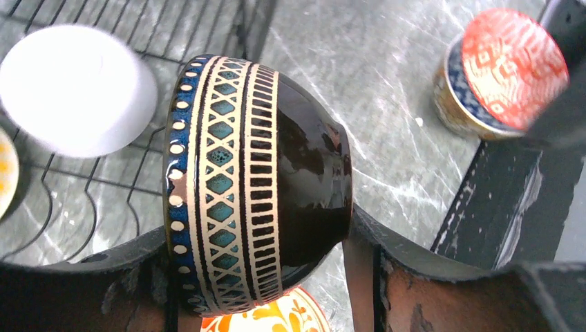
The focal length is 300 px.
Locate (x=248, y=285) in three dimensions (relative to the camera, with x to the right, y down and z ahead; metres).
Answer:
(-0.014, 0.038, 0.097)

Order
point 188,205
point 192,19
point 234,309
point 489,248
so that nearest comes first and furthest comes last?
point 188,205 < point 234,309 < point 489,248 < point 192,19

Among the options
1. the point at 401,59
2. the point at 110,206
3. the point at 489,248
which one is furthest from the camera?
the point at 401,59

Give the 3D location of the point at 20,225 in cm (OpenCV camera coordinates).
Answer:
(-23.3, 4.9, 25.3)

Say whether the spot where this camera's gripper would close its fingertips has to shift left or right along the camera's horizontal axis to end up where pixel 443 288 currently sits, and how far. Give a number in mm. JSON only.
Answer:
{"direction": "right", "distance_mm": 30}

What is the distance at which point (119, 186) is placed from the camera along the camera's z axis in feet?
0.895

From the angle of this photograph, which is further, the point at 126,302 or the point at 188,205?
the point at 188,205

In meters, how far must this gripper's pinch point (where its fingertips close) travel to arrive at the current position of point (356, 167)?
0.178

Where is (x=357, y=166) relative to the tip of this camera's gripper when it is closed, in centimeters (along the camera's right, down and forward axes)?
(7.4, -1.9, 16.1)

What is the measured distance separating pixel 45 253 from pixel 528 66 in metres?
0.487

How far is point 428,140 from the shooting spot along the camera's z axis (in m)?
0.330

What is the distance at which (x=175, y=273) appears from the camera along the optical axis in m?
0.088

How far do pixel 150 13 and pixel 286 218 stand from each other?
0.330 meters

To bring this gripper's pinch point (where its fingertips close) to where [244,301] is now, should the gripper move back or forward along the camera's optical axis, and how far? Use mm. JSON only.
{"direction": "back", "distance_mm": 46}

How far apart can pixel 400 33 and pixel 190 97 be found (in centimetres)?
34.8

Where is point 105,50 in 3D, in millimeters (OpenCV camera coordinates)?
(-143, -90, 226)

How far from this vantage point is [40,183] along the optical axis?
26.3 cm

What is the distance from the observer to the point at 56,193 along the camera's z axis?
26.3 cm

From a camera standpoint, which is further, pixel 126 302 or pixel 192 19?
pixel 192 19

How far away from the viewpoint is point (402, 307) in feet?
0.212

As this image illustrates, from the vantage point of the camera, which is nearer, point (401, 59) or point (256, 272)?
point (256, 272)

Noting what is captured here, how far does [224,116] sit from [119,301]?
55 millimetres

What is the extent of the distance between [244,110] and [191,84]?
1.9cm

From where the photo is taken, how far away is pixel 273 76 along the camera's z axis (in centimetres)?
10.9

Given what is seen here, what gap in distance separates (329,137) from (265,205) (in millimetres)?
38

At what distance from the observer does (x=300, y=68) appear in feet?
1.086

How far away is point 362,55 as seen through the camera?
347 millimetres
